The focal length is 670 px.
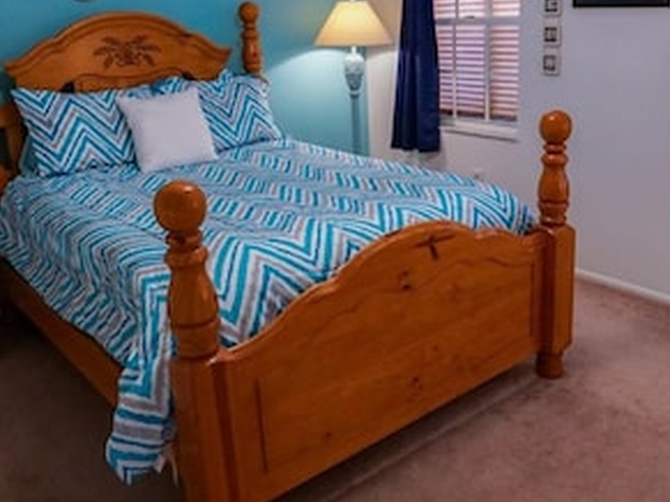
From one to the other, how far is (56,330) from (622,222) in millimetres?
2450

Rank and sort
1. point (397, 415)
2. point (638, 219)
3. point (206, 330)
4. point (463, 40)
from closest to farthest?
point (206, 330) → point (397, 415) → point (638, 219) → point (463, 40)

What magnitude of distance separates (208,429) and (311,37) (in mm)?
2891

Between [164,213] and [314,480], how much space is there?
3.38ft

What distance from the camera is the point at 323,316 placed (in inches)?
70.6

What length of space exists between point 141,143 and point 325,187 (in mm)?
987

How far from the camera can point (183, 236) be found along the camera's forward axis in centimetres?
149

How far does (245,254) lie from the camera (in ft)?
5.89

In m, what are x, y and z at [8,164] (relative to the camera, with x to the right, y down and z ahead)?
(-1.46, -0.41, 3.18)

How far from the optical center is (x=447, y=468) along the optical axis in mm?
2060

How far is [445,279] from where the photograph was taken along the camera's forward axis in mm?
2044

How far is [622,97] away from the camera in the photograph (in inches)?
114

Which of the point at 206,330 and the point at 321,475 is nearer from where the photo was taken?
the point at 206,330

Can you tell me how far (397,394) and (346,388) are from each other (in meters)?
0.20

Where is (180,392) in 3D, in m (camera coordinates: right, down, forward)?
(-0.35, 0.32, 1.64)

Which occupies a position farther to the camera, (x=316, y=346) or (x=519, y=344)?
(x=519, y=344)

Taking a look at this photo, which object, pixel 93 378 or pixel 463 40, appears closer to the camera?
pixel 93 378

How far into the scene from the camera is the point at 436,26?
3747mm

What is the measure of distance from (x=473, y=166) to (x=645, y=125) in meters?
1.10

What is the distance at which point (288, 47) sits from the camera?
3.91 m

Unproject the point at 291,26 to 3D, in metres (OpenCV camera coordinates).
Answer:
(-0.24, -1.33, 3.88)

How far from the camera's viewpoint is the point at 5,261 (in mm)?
3060

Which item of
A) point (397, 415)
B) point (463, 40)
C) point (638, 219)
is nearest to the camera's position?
point (397, 415)
